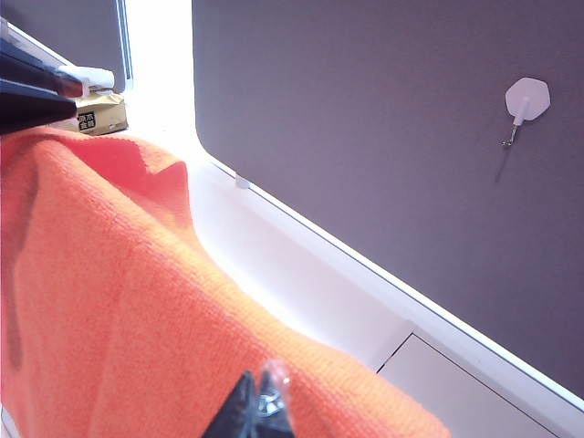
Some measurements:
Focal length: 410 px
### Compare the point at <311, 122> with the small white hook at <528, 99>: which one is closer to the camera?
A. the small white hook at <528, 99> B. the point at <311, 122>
A

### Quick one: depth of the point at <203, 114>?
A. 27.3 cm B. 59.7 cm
B

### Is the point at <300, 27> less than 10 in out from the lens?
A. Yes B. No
B

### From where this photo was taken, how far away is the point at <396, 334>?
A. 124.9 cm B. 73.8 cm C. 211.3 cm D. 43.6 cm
D

